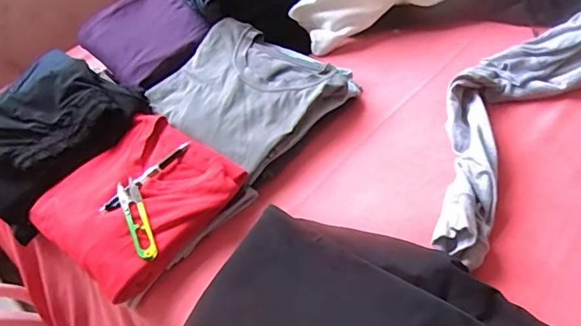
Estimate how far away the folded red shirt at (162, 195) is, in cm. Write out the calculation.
Edges: (226, 157), (99, 288)
Physical size ≈ 24.2 cm
Apparent size = √((226 − 99)² + (288 − 157)²) = 182 px
Focal length ≈ 480 px
Distance from the camera = focal length × physical size / apparent size = 480 × 24.2 / 182 = 63.8 cm
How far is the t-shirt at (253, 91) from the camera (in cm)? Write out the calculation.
Edges: (245, 172), (349, 69)
Physical size ≈ 22.7 cm
Apparent size = √((349 − 245)² + (172 − 69)²) = 146 px
Distance from the camera = focal length × physical size / apparent size = 480 × 22.7 / 146 = 74.6 cm
